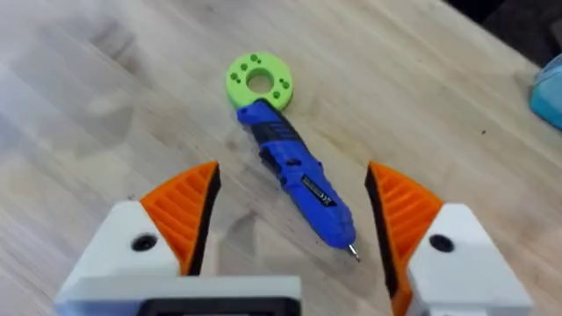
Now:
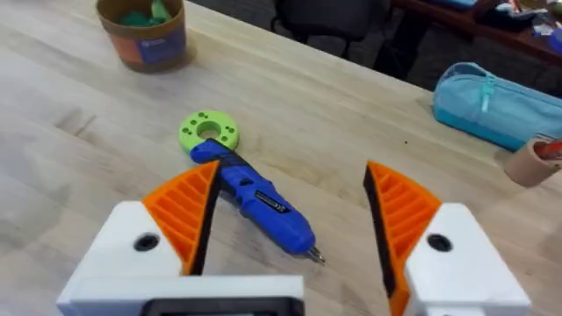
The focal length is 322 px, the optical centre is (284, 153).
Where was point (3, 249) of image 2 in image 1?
out of view
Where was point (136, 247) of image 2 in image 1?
on the gripper
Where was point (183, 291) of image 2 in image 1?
on the gripper
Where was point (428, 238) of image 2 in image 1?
on the gripper
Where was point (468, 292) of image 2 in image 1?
on the gripper
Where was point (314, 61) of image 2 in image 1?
out of view
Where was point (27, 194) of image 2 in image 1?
out of view
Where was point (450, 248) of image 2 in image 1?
on the gripper
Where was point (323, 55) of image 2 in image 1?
out of view
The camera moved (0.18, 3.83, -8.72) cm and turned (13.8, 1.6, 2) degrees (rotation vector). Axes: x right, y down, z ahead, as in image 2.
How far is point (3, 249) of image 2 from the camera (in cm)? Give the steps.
Same point in image 1: out of view, so can't triangulate
Estimated depth ≈ 40.3 cm
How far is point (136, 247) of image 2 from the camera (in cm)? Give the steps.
Same point in image 1: it moves with the camera, so can't triangulate
Estimated depth ≈ 11.6 cm
